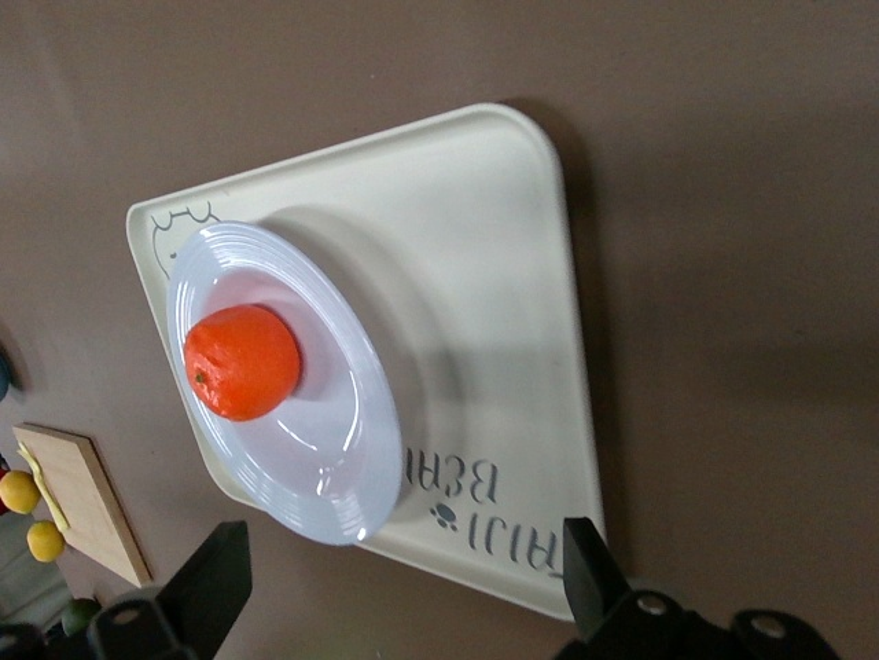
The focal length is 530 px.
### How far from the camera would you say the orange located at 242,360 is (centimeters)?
It's about 32.2 cm away.

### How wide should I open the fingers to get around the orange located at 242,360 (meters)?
That'd be about 0.068 m.

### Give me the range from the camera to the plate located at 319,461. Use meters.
That's 0.385 m.

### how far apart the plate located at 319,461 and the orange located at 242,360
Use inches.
Just about 4.1 in.

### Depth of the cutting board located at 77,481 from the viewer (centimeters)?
It's 77.9 cm away.

